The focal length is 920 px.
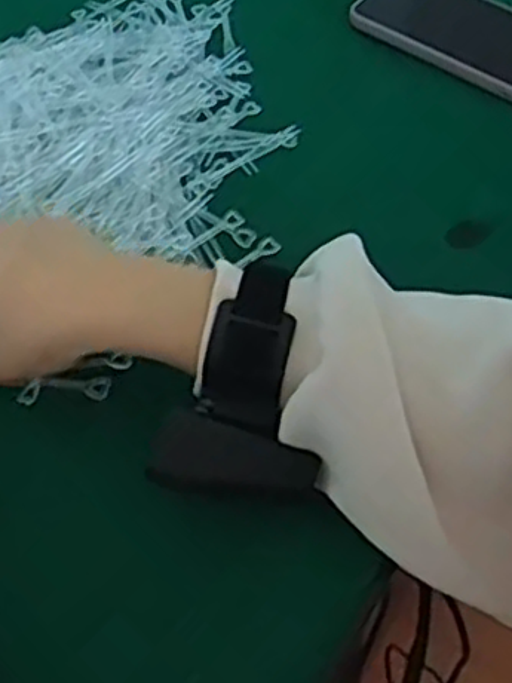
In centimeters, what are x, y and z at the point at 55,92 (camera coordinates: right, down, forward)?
(-13.0, -16.1, 58.1)

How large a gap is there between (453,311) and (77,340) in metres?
0.168

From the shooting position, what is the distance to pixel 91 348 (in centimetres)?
41.3

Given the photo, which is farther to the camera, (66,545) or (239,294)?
(66,545)

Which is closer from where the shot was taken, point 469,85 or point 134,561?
point 134,561

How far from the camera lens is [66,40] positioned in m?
0.623

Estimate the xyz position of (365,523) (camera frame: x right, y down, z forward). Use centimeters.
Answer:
(4.8, 7.7, 40.9)

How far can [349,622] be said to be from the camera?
0.521 meters

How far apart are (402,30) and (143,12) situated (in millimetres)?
189

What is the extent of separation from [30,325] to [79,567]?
160 millimetres

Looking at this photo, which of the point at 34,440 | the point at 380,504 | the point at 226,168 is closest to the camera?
the point at 380,504

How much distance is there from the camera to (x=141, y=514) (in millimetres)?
516

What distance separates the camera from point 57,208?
1.739ft

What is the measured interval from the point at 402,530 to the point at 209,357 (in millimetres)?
111

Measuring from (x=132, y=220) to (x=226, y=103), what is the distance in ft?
0.391

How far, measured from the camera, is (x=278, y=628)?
52.2 cm

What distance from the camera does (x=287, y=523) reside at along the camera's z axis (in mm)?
519

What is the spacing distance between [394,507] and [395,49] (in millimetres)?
346

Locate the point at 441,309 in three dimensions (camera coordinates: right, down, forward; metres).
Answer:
(0.084, -0.015, 0.413)

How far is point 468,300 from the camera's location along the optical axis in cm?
41.4

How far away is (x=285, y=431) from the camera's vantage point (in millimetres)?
406

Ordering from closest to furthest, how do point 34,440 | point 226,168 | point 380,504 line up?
point 380,504 < point 34,440 < point 226,168
